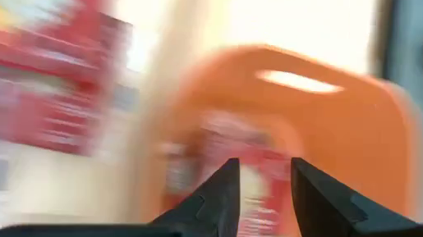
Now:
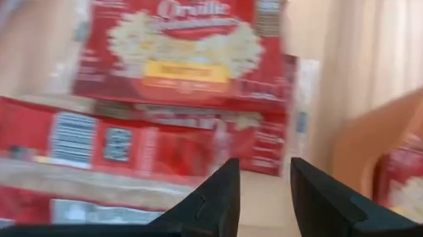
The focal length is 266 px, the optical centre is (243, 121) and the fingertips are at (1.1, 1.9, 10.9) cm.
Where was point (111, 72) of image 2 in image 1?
out of view
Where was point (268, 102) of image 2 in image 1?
[78, 67]
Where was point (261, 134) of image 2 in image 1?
[64, 104]
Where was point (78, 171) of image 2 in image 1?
out of view
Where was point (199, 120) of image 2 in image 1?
out of view
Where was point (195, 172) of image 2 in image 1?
out of view
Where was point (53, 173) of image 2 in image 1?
out of view
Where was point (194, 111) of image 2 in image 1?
out of view
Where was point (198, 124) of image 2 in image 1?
out of view
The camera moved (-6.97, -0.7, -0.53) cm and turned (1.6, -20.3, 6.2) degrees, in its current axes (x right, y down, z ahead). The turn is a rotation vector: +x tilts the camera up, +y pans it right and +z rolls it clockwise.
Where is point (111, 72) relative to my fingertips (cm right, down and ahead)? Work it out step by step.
Same point in image 1: out of view, so can't triangulate
Estimated depth ≈ 20.1 cm
Right of the camera = (x - centre x) × depth / focal length = (111 - 243) × 20.1 / 266 = -10.0 cm
Down from the camera = (y - centre y) × depth / focal length = (72 - 121) × 20.1 / 266 = -3.7 cm
Offset = (right, down, depth) - fingertips = (-10.0, -3.7, 20.1) - (1.1, 1.9, 10.9) = (-11.1, -5.6, 9.2) cm
If I closed now, would that point be between the fingertips? no
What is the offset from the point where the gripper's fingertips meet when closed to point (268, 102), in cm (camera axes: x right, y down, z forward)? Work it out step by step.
Same point in image 1: (78, 67)
Lens distortion: small
With the camera's turn undone = (78, 67) rotated by (-1.6, 20.3, -6.2) degrees = (185, 92)
Shift in x = 185 - 268 = -83 px
Pixels from centre = 185 - 243 = -58 px
Depth = (focal length × move right - pixels from centre × move ahead) / shift = (266 × (-6.97) - (-58) × (-0.53)) / (-83) = (-1854.02 - 30.74) / (-83) = -1884.76 / (-83) = 22.7 cm
Right of the camera = (x - centre x) × depth / focal length = (268 - 243) × 22.7 / 266 = 2.1 cm
Down from the camera = (y - centre y) × depth / focal length = (102 - 121) × 22.7 / 266 = -1.6 cm
Offset = (right, down, depth) - fingertips = (2.1, -1.6, 22.7) - (1.1, 1.9, 10.9) = (1.0, -3.5, 11.8) cm
If I closed now, would that point be between the fingertips? no
